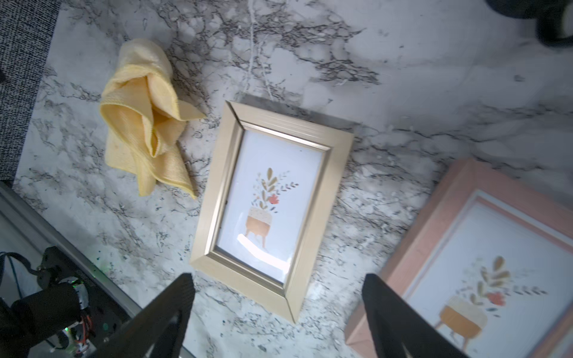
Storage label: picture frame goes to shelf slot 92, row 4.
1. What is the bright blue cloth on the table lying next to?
The cloth is yellow, not blue, and it lies next to a picture frame.
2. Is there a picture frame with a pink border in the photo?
Yes, there is.
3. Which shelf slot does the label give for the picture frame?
The label gives shelf slot 92.
4. 6in: is the cloth seen at <142, 124> farther than that from the camera? Answer in JSON.
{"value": true}
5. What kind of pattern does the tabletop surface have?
It has a marble-like pattern of grey veins on white.
